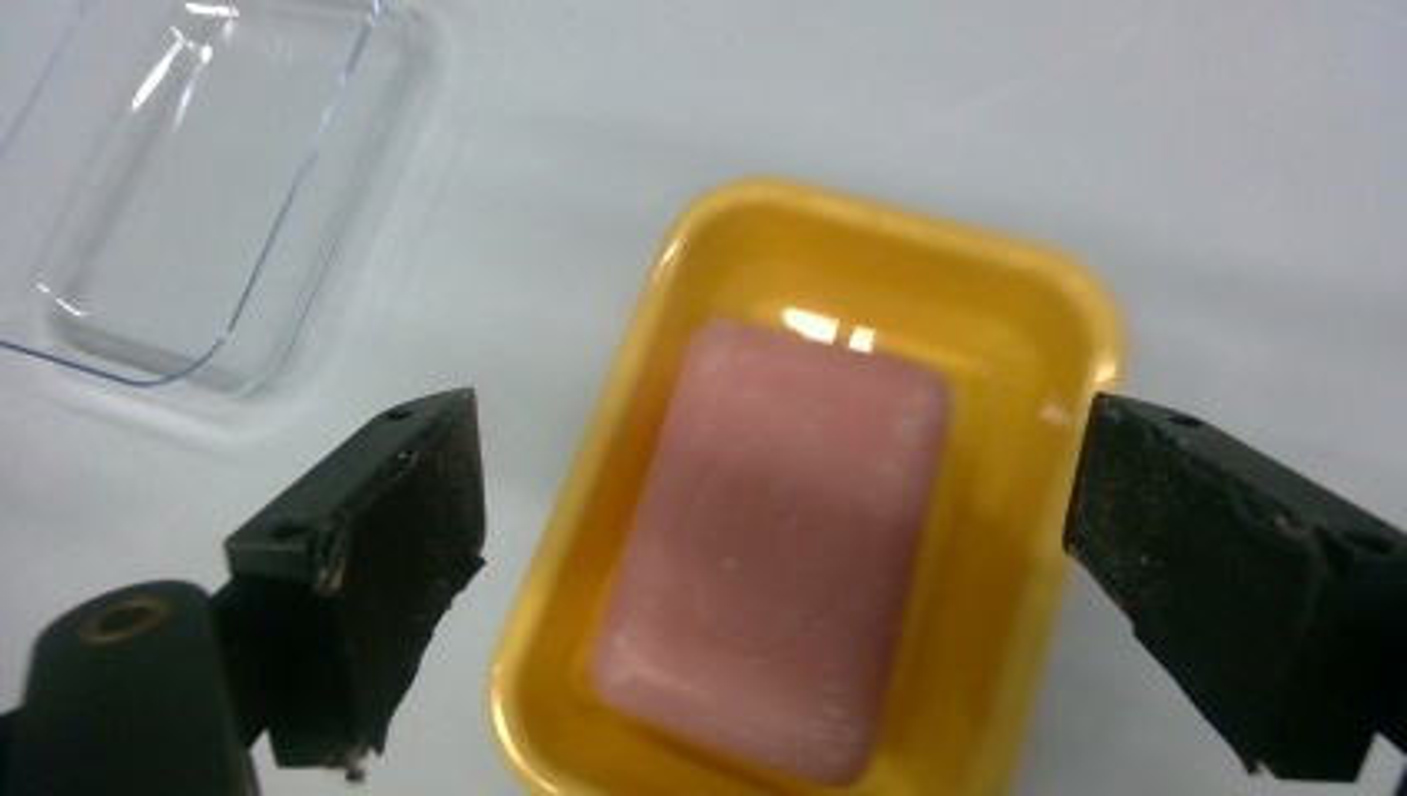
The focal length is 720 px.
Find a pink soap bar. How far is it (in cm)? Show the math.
Position in the image: (754, 608)
Opposite edges: (717, 747), (840, 348)
Span in pixels = √((840 − 717)² + (747 − 348)²) = 418 px
Actual span ≈ 7.5 cm
Depth = focal length × actual span ÷ span in pixels = 720 × 7.5 ÷ 418 = 12.9 cm
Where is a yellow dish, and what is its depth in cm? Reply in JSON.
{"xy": [808, 260], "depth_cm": 16.0}
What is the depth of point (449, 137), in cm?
21.1
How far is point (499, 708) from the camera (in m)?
0.135
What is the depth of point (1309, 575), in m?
0.062
